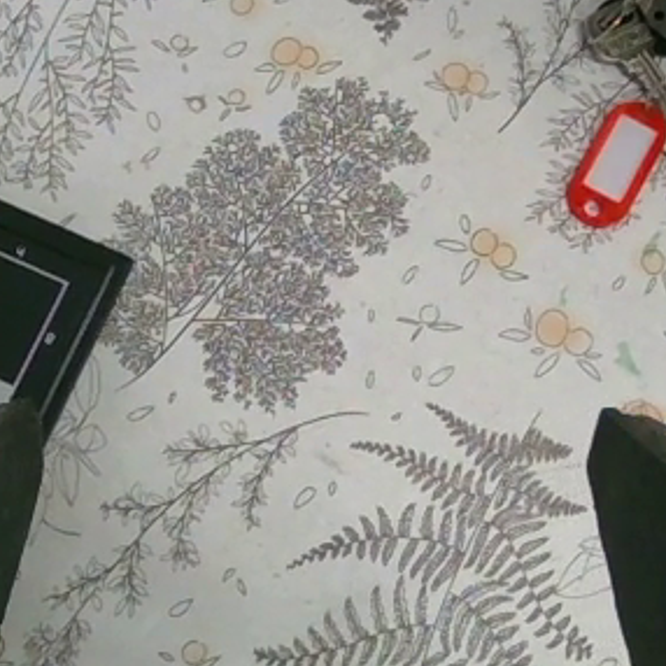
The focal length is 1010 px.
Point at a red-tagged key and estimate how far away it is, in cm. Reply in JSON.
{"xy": [629, 138], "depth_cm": 34.9}
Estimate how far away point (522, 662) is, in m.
0.32
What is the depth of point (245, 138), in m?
0.34
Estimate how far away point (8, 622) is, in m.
0.31
